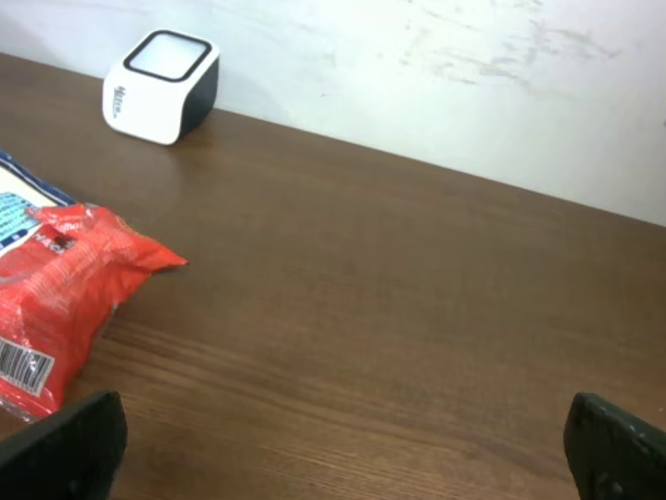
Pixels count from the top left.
- Along the viewing direction, how far away is the spot at pixel 311,262? I need it in centimeters.
- 39.4 centimetres.
- Could you estimate how far the spot at pixel 379,445 is from the camera? I need it in centimeters.
- 26.9 centimetres.
- depth from camera for the spot at pixel 437,141
I need it in centimeters.
- 60.0 centimetres.
- Of the spot at pixel 214,275 and the spot at pixel 577,209, which is a longer way from the camera?
- The spot at pixel 577,209.
- Would you say the spot at pixel 372,295 or the spot at pixel 603,472 is farther from the camera?
- The spot at pixel 372,295.
- The spot at pixel 437,141 and the spot at pixel 311,262: distance? I need it in centimeters.
- 30.1 centimetres.
